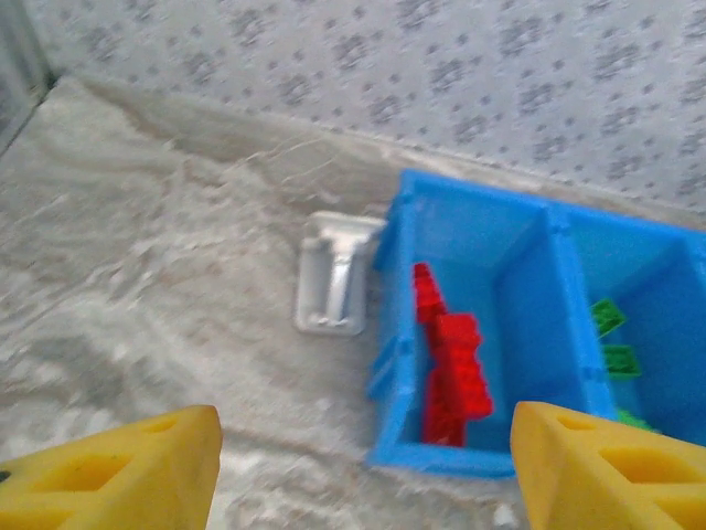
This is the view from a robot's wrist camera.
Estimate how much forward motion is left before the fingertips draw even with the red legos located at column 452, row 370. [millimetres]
Around 228 mm forward.
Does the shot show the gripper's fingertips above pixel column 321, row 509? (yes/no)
Yes.
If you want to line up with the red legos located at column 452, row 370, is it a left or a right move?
Right, as far as I can tell.
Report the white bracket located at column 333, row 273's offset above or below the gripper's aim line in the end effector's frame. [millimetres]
You'd move 101 mm down.
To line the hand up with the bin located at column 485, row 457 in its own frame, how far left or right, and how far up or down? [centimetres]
You'd move 9.4 cm right and 20.1 cm down.
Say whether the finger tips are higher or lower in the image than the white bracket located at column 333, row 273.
The finger tips are lower in the image.
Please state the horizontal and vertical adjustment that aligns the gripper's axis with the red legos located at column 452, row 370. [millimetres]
Shift 77 mm right and 169 mm down.
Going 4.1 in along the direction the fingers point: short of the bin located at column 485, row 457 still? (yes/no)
yes
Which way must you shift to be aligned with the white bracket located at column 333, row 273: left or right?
The answer is left.
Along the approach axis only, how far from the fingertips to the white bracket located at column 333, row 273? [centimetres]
It's 27.7 cm.
